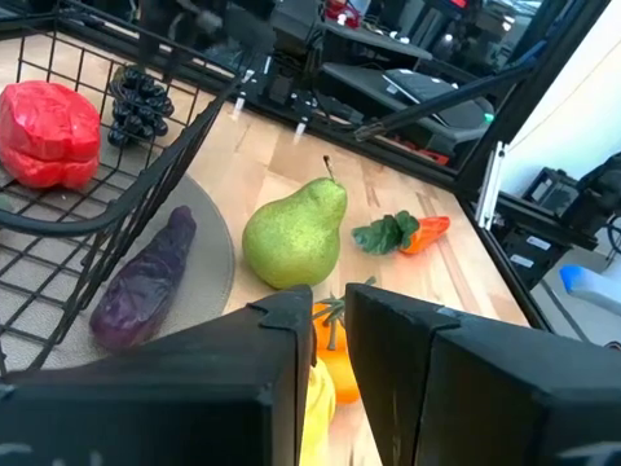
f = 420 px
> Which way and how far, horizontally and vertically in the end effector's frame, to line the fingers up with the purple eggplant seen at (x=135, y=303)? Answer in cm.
Left: 9.5 centimetres, down: 5.8 centimetres.
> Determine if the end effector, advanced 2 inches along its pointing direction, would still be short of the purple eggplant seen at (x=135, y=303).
Yep.
